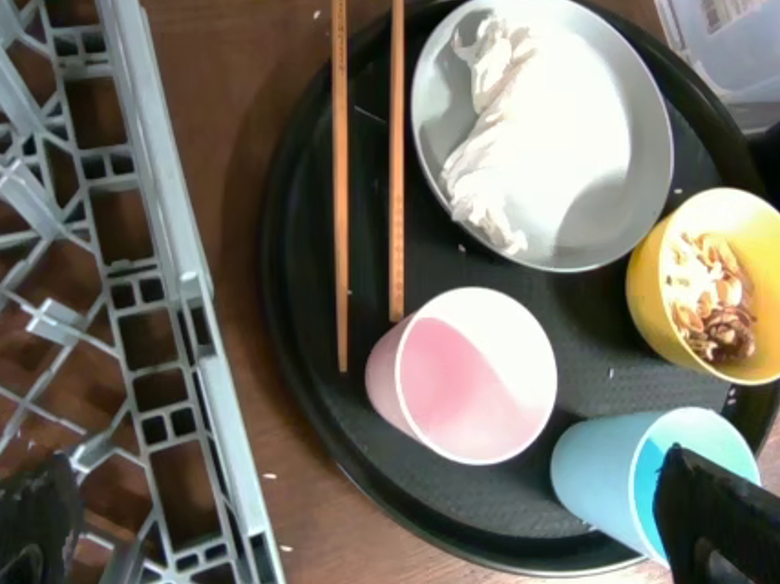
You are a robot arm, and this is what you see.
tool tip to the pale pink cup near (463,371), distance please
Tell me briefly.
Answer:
I'd put it at 225 millimetres.
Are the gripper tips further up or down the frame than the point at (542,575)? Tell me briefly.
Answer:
In the frame, the gripper tips appear further up.
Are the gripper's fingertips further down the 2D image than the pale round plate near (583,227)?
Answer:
Yes.
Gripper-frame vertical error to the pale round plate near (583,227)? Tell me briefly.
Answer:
You'd move 71 millimetres down.
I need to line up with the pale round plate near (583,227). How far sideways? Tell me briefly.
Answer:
Close to 135 millimetres right.
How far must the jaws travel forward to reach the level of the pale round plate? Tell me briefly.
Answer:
The pale round plate: 290 millimetres.
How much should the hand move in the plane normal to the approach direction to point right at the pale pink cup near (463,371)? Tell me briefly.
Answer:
It's 46 millimetres right and 113 millimetres down.
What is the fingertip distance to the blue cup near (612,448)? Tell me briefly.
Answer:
The gap is 247 millimetres.
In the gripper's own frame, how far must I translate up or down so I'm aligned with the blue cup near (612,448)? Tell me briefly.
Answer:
Move the gripper 142 millimetres down.
